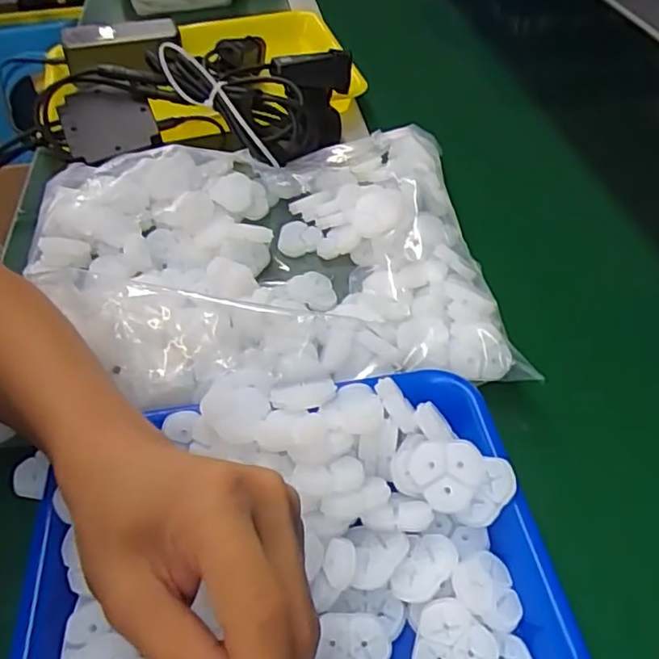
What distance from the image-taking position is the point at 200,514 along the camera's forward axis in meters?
0.19

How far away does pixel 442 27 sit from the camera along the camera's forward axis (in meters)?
1.17

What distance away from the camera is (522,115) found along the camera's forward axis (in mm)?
1149

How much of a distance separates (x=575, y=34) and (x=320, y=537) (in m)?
0.94

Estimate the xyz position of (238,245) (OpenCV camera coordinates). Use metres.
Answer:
(-0.071, -0.065, 0.474)

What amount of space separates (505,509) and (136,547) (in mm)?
189

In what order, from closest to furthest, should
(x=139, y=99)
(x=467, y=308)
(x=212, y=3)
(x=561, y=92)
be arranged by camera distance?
(x=467, y=308), (x=139, y=99), (x=212, y=3), (x=561, y=92)

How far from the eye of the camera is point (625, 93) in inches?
43.70

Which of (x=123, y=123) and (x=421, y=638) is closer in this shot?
(x=421, y=638)

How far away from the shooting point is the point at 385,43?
1.43 metres

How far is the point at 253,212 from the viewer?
1.741 feet

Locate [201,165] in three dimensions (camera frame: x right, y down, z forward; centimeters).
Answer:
(-10.9, -14.0, 52.0)

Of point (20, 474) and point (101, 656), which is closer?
point (101, 656)

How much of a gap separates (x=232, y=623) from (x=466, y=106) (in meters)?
1.18

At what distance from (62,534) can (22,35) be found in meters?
1.56

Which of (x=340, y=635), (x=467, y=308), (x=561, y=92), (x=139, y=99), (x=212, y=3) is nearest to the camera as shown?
(x=340, y=635)

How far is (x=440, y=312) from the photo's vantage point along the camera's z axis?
0.41 m

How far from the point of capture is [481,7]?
107.3 centimetres

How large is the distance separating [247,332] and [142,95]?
281 millimetres

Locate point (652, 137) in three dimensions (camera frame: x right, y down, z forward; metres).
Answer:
(0.658, -0.391, 1.246)

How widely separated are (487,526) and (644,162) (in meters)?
1.25

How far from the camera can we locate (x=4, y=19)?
5.005 ft
